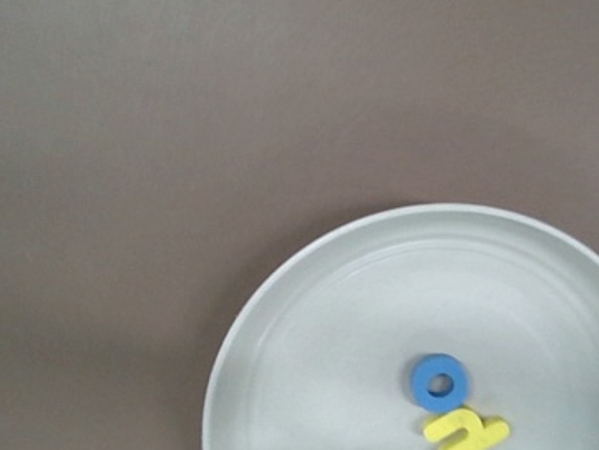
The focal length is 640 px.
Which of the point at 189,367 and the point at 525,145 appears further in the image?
the point at 189,367

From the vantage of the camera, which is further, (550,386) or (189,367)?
(189,367)

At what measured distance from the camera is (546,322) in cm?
26.2

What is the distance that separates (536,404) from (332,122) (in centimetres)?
15.2

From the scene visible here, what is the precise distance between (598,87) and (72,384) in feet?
0.864

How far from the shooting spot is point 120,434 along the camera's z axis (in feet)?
0.972

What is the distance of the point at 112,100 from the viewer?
11.21 inches

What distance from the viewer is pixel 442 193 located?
27.2cm

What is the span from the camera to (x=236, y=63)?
0.278m

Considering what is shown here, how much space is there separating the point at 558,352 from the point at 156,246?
18.0cm

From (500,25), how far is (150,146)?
15.5 centimetres

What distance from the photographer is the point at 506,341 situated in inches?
10.49

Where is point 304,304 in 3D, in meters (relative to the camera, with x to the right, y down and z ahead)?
(0.003, 0.033, 0.269)

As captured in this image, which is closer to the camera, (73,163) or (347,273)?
(347,273)

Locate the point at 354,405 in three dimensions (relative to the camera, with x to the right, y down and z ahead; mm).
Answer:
(24, 79, 276)

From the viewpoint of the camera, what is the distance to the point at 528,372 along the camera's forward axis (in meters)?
0.267

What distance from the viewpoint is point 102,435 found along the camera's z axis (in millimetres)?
297
